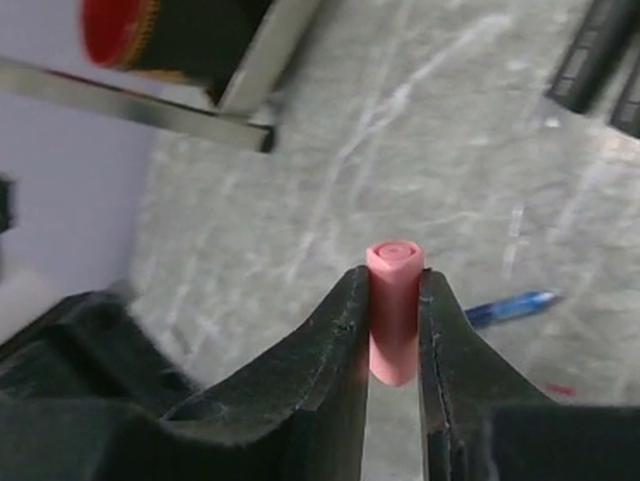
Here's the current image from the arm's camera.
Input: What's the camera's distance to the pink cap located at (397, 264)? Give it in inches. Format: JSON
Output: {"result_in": 5.4}
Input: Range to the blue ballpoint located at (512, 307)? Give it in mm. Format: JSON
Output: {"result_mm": 326}
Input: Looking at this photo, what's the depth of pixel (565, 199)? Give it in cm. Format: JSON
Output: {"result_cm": 31.5}
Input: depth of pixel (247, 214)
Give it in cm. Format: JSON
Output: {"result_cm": 56.7}
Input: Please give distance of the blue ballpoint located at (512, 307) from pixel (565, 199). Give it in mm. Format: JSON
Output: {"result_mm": 59}
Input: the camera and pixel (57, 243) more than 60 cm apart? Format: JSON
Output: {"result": true}
